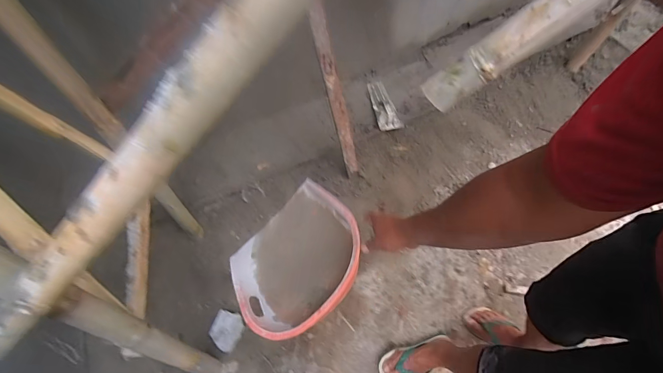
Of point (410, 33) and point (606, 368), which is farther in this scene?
point (410, 33)

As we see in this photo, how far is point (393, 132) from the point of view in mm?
1440

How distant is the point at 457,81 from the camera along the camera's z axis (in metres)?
0.48

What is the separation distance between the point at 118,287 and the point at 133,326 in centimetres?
38.4

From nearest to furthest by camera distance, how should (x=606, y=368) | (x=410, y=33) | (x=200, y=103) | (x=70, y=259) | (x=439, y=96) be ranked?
1. (x=200, y=103)
2. (x=70, y=259)
3. (x=439, y=96)
4. (x=606, y=368)
5. (x=410, y=33)

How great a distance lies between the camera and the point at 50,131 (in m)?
0.70

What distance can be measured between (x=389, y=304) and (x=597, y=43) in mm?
1550

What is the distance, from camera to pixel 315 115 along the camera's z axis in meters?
1.46

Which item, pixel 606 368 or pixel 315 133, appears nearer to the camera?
pixel 606 368

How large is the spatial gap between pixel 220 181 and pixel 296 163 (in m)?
0.33

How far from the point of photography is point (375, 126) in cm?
145.3

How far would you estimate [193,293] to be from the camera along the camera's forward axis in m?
1.21

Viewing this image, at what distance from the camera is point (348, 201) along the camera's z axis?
1.34 metres

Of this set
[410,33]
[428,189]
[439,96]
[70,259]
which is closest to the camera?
[70,259]

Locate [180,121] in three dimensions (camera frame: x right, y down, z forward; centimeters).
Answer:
(-14.4, -6.2, 30.6)

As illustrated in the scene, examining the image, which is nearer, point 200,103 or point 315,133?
point 200,103

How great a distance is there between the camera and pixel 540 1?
0.42 m

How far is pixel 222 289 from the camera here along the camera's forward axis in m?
1.25

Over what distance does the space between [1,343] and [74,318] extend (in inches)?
4.13

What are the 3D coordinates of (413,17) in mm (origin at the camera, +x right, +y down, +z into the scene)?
(373, -773, 1464)

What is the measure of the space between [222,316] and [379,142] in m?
0.94

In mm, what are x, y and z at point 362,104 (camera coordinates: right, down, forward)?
(142, -380, 1493)

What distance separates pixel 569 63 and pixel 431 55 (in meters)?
0.63
